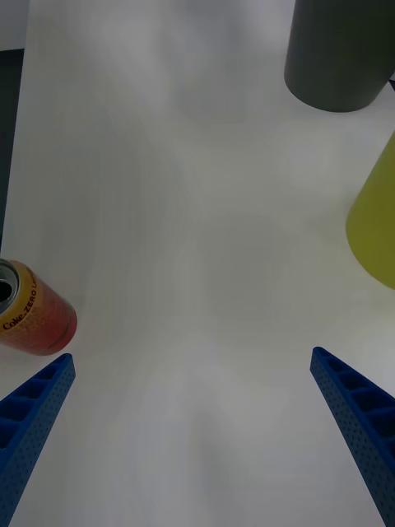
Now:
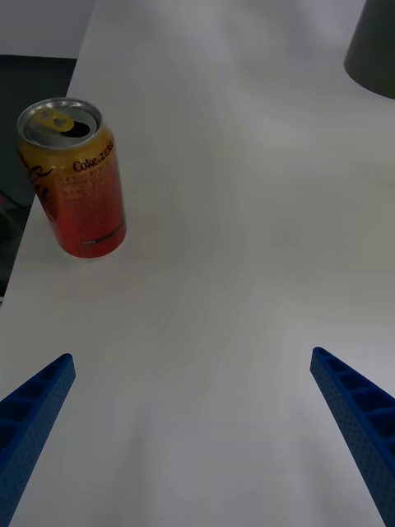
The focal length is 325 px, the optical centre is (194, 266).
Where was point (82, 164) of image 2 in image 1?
[11, 323]
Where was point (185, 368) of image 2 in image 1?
[136, 445]
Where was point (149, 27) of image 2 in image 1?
[83, 70]
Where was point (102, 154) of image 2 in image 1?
[26, 307]
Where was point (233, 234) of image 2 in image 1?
[172, 307]
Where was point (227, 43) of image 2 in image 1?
[162, 73]
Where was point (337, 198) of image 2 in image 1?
[271, 247]
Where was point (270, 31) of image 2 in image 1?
[207, 46]
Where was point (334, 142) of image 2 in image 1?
[270, 179]
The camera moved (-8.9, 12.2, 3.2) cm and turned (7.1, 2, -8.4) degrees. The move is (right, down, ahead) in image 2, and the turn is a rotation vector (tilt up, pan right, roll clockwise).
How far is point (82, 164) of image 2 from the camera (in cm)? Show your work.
Same point in image 1: (11, 323)
Lens distortion: small
Corrected for the turn = (11, 323) rotated by (-7.1, -2, 8.4) degrees = (-19, 337)
Parallax in y = 337 - 164 = 173 px
Pixels from centre = 337 - 266 = 71 px
Depth = (focal length * move down - pixels from centre * move ahead) / parallax = (325 * 12.2 - 71 * 3.2) / 173 = (3965 - 227.2) / 173 = 3737.8 / 173 = 21.6 cm
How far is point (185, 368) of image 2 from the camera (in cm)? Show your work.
Same point in image 1: (136, 445)
Lens distortion: small
Corrected for the turn = (136, 445) rotated by (-7.1, -2, 8.4) degrees = (88, 491)
Parallax in y = 491 - 368 = 123 px
Pixels from centre = 491 - 266 = 225 px
Depth = (focal length * move down - pixels from centre * move ahead) / parallax = (325 * 12.2 - 225 * 3.2) / 123 = (3965 - 720) / 123 = 3245 / 123 = 26.4 cm
